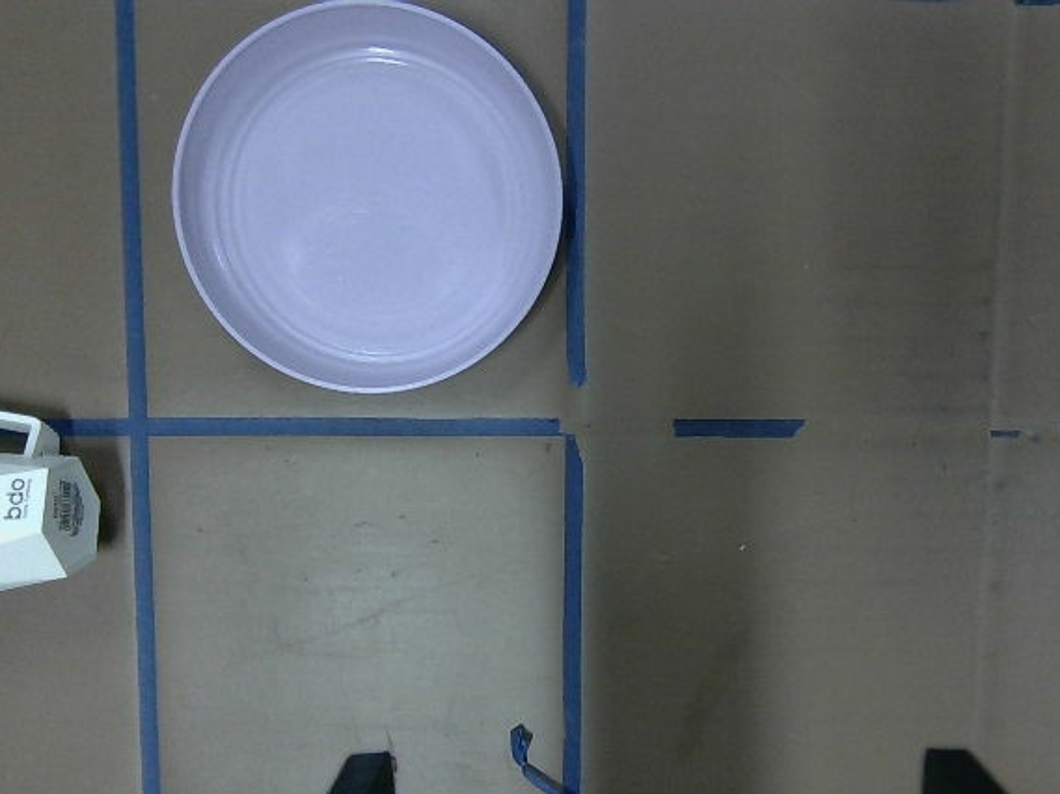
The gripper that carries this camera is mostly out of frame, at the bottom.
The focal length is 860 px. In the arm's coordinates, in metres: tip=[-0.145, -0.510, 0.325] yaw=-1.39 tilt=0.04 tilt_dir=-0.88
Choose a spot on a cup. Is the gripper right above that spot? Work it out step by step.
Cup: at (45, 498)
Spot straight below the gripper: (595, 502)
Gap right in the image ~ -0.273 m
Gap up in the image ~ 0.015 m
Image right, in the arm's axes = (cos(yaw), sin(yaw)) = (cos(-1.39), sin(-1.39)) = (0.180, -0.984)
Image up, in the arm's axes = (-sin(yaw), cos(yaw)) = (0.984, 0.180)
Move = gap right * image right + gap up * image up = -0.273 * (0.180, -0.984) + 0.015 * (0.984, 0.180) = (-0.034, 0.271) m
New position = tip + move = (-0.145, -0.510) + (-0.034, 0.271) = (-0.179, -0.239) m
Distance to move = sqrt((-0.034)**2 + 0.271**2) = 0.273 m
Lined up (within 0.02 m)? 0.273 >= 0.02, so no
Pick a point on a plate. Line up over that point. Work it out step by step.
Plate: at (369, 172)
Spot straight below the gripper: (595, 502)
Gap right in the image ~ -0.119 m
Gap up in the image ~ 0.183 m
Image right, in the arm's axes = (cos(yaw), sin(yaw)) = (cos(-1.39), sin(-1.39)) = (0.180, -0.984)
Image up, in the arm's axes = (-sin(yaw), cos(yaw)) = (0.984, 0.180)
Move = gap right * image right + gap up * image up = -0.119 * (0.180, -0.984) + 0.183 * (0.984, 0.180) = (0.159, 0.150) m
New position = tip + move = (-0.145, -0.510) + (0.159, 0.150) = (0.014, -0.360) m
Distance to move = sqrt(0.159**2 + 0.150**2) = 0.219 m
Lined up already (within 0.02 m)? 0.219 >= 0.02, so no
